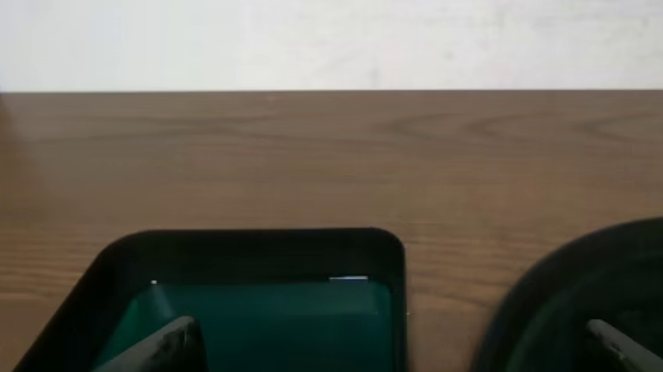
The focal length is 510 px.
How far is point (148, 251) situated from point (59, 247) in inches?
4.31

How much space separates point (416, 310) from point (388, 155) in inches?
7.65

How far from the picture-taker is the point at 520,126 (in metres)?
0.50

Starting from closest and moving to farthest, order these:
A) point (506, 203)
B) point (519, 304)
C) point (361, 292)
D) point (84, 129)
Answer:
1. point (519, 304)
2. point (361, 292)
3. point (506, 203)
4. point (84, 129)

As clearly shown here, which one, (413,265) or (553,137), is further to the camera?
(553,137)

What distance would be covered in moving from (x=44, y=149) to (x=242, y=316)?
0.35 m

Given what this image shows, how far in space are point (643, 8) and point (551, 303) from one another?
1.296 feet

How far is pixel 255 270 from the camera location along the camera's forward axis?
34.6 centimetres

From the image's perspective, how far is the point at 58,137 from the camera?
573 mm

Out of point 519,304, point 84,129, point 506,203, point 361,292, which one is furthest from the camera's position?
point 84,129

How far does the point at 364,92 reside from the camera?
60.6 centimetres

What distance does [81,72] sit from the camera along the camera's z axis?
2.160 feet

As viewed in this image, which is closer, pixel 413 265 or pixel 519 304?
pixel 519 304

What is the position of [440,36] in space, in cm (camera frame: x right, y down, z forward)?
(12.4, -17.0, 55.5)

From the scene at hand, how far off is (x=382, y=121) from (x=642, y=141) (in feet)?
0.85

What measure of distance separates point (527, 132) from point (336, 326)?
0.983 ft

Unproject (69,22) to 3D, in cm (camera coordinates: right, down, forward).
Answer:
(-30.7, -19.4, 62.4)

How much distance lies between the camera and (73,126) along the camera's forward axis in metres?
0.59

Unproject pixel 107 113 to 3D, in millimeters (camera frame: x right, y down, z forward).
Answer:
(-257, -85, 615)

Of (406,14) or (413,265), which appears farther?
(406,14)

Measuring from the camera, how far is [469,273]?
1.103 ft

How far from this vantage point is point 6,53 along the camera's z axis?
662mm

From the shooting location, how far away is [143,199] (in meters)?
0.45
